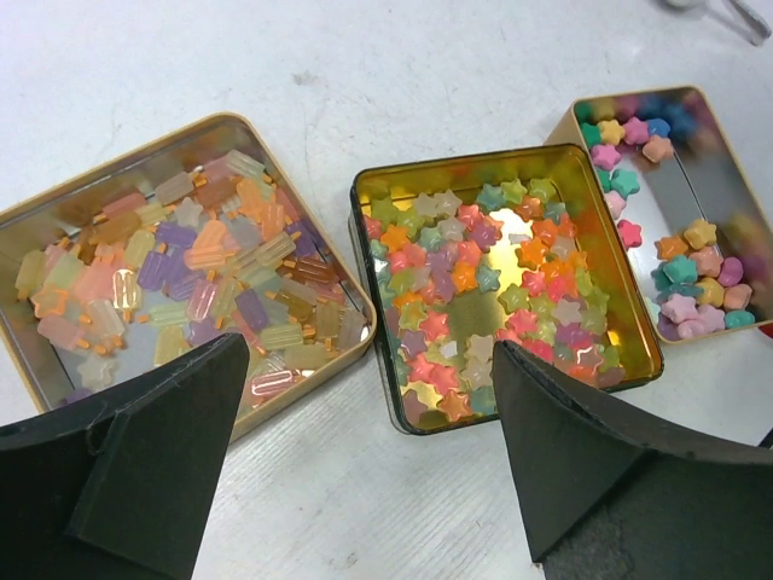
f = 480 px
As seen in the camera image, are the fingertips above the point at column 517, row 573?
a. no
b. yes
b
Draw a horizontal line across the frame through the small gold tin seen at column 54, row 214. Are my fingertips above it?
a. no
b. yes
a
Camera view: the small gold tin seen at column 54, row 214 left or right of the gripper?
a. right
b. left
b
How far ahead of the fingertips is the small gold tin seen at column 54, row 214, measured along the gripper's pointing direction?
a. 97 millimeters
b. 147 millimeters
b
